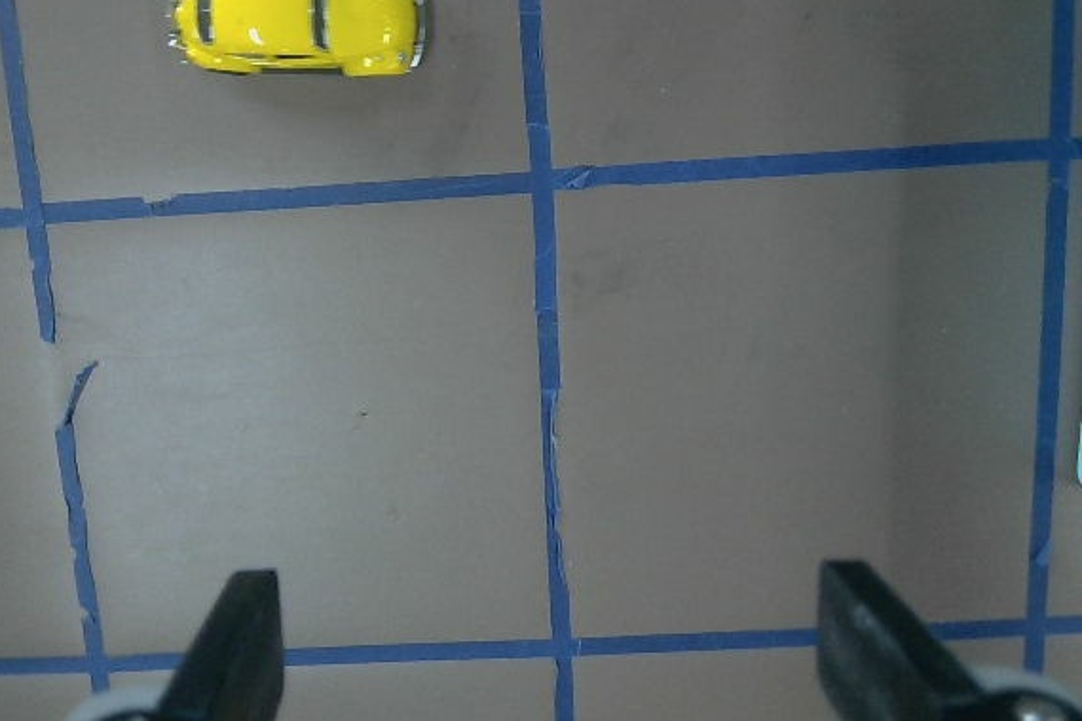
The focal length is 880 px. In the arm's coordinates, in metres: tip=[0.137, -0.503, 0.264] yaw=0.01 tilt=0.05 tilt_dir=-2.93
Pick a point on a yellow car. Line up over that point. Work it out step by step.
Yellow car: pixel (240, 19)
Spot straight below the gripper: (531, 328)
Gap right in the picture: about -0.126 m
Gap up in the picture: about 0.143 m
Picture right, in the arm's axes = (cos(yaw), sin(yaw)) = (cos(0.01), sin(0.01)) = (1.000, 0.010)
Picture up, in the arm's axes = (-sin(yaw), cos(yaw)) = (-0.010, 1.000)
Move = gap right * picture right + gap up * picture up = -0.126 * (1.000, 0.010) + 0.143 * (-0.010, 1.000) = (-0.127, 0.142) m
Target = tip + move = (0.137, -0.503) + (-0.127, 0.142) = (0.010, -0.361) m
Distance to move = sqrt((-0.127)^2 + 0.142^2) = 0.191 m
Lined up before moving (within 0.02 m)? 0.191 >= 0.02, so no
